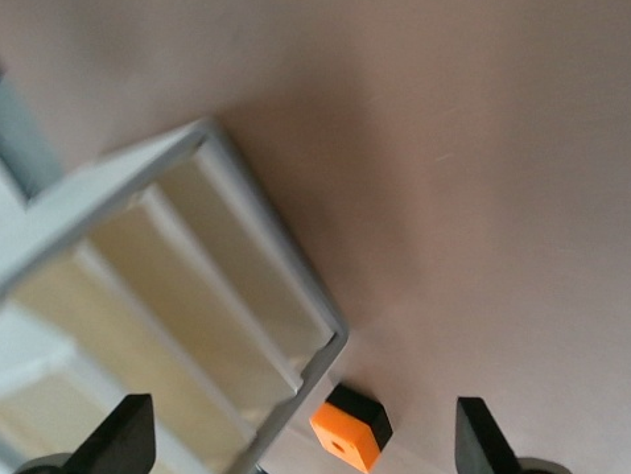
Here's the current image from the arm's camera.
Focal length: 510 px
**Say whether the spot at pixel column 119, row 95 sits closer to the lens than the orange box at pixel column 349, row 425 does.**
Yes

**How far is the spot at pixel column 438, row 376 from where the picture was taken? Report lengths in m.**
Around 0.512 meters.

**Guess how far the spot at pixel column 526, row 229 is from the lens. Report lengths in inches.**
Its depth is about 12.6 inches.

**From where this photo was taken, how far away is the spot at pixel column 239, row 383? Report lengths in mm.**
Somewhere near 516 millimeters.

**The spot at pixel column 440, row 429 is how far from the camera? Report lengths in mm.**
About 592 millimeters from the camera.

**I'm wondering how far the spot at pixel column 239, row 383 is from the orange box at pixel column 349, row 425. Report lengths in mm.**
I'd say 196 millimeters.

